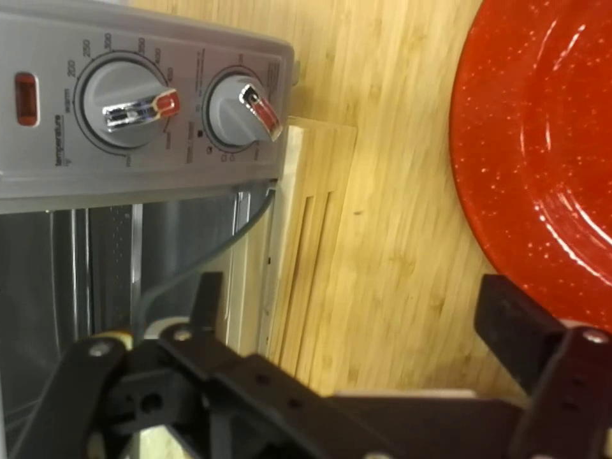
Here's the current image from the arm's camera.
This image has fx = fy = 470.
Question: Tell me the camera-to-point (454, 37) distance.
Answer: roughly 29.0 cm

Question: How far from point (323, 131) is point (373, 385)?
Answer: roughly 19.3 cm

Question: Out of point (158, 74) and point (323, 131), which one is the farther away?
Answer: point (323, 131)

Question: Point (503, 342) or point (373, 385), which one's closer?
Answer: point (503, 342)

